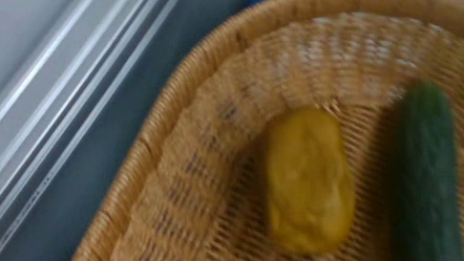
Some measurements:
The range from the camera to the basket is 14.2 inches.
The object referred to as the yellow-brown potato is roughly 3.5 inches long.
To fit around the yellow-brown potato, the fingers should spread 2.1 inches.
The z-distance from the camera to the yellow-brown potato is 13.0 inches.
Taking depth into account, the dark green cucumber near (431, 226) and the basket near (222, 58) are 6.3 inches apart.
